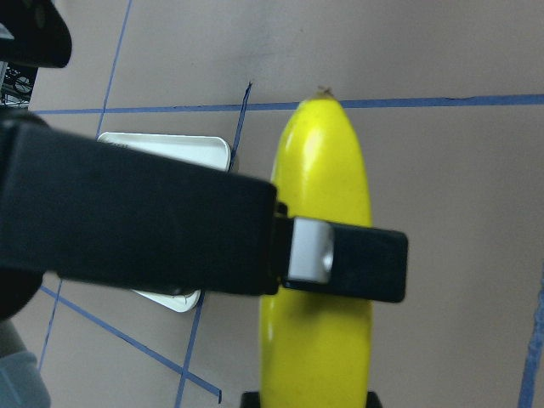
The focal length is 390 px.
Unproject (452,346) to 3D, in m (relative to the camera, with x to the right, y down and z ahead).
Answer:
(0.169, 0.136, 0.370)

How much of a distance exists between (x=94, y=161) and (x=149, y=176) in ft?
0.04

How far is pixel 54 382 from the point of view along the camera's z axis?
75.5 cm

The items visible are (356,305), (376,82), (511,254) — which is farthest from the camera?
(376,82)

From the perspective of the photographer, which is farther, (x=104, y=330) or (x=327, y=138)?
(x=104, y=330)

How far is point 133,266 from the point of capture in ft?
0.28

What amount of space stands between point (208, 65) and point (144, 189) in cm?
61.6

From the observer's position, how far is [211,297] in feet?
1.83

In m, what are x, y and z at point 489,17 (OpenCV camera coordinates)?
(0.223, -0.191, 0.404)

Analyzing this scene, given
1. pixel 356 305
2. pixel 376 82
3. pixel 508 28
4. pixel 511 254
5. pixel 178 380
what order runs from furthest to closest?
pixel 178 380 > pixel 376 82 > pixel 508 28 > pixel 511 254 > pixel 356 305

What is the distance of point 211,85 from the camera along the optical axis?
0.64 m

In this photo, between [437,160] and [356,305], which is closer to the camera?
[356,305]

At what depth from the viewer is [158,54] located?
75.0 centimetres

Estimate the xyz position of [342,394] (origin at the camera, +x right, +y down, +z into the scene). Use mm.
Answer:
(22, 60, 123)

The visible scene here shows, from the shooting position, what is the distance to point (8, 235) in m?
0.08

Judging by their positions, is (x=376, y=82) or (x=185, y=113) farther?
(x=185, y=113)

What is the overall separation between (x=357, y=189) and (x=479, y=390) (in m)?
0.32

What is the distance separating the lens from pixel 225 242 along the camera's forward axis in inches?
3.59

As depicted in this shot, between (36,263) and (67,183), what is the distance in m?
0.02

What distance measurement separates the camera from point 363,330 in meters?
0.13

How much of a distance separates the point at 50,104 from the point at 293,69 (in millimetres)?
754

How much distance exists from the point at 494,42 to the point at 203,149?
41.0 cm

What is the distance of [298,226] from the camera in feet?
0.37
